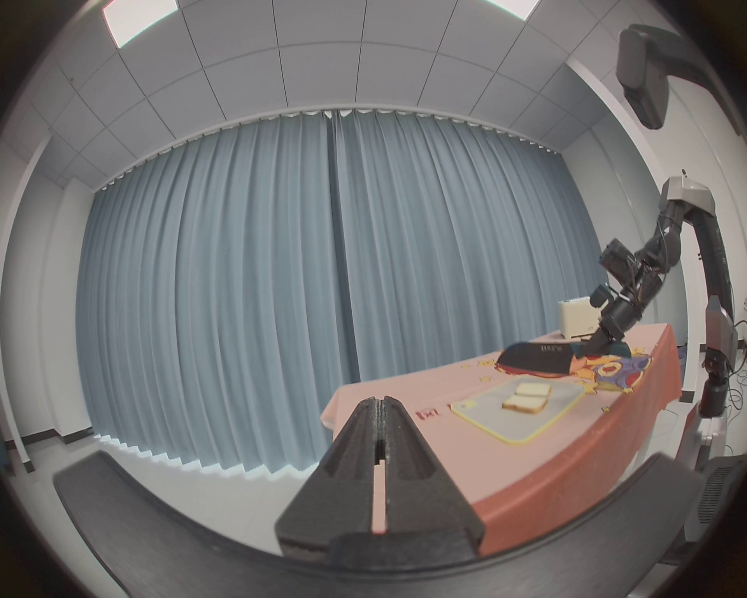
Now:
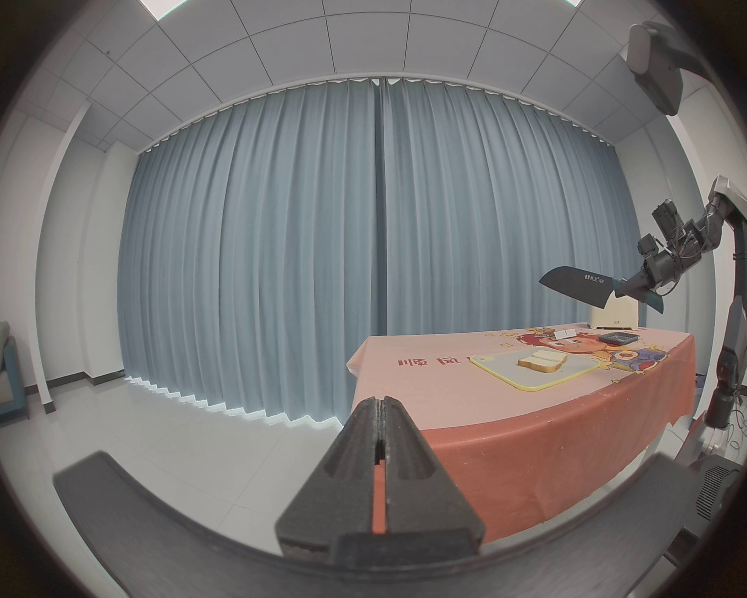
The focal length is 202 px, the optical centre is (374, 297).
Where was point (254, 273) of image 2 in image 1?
[213, 321]
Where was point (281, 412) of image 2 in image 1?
[260, 464]
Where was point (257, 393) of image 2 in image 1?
[232, 448]
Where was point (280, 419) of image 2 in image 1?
[260, 473]
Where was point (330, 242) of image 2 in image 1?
[290, 282]
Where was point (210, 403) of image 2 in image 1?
[184, 461]
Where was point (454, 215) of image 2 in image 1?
[414, 242]
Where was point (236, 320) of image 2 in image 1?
[199, 373]
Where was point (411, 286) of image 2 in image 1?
[379, 320]
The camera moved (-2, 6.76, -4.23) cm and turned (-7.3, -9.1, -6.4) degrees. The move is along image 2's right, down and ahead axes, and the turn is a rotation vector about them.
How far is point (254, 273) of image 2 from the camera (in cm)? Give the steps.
Same point in image 1: (213, 321)
Lens distortion: too large to triangulate
Estimated depth ≈ 128.4 cm
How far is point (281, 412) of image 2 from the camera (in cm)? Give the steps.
Same point in image 1: (260, 464)
Lens distortion: too large to triangulate
Estimated depth ≈ 137.4 cm
